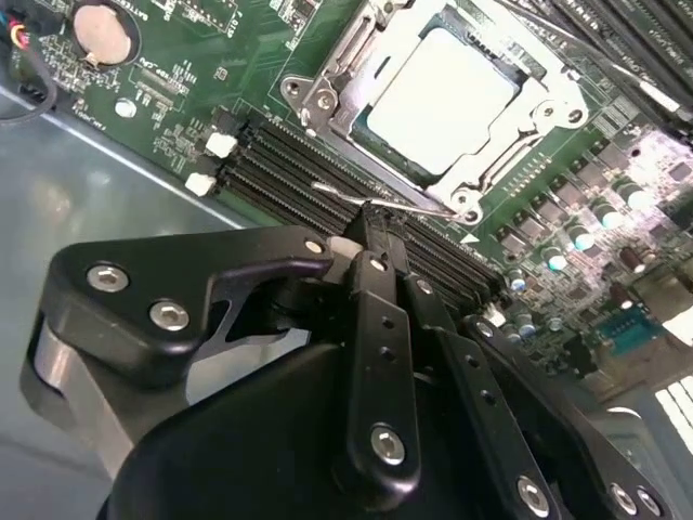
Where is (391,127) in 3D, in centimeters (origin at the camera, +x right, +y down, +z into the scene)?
(1.8, -5.0, 16.3)

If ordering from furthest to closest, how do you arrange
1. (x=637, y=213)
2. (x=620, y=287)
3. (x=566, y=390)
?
(x=566, y=390), (x=620, y=287), (x=637, y=213)

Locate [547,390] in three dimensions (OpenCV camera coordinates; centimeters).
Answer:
(4.8, 3.2, 10.2)

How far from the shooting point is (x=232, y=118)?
15.5 cm

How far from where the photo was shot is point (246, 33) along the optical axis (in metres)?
0.15

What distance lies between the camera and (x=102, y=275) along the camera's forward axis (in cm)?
7.0

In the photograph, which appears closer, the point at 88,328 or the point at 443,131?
the point at 88,328

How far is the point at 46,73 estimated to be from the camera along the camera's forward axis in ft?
0.50

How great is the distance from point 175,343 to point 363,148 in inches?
4.91

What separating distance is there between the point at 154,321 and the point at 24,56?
160 mm

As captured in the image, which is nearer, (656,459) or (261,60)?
(261,60)

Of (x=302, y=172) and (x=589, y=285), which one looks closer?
(x=302, y=172)

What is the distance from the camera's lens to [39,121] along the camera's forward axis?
166 mm

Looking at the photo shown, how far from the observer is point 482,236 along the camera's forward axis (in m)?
0.20

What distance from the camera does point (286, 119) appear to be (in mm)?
172

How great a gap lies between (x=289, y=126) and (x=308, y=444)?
137 millimetres

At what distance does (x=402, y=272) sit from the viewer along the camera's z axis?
0.415ft

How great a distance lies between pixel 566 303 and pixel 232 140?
180 millimetres

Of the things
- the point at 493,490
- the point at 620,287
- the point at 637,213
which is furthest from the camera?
the point at 620,287

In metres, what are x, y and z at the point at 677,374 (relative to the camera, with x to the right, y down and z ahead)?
(0.154, 0.054, 0.196)

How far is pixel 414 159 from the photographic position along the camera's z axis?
0.558 feet

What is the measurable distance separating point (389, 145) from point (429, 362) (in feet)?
0.33

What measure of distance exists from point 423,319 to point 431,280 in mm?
108
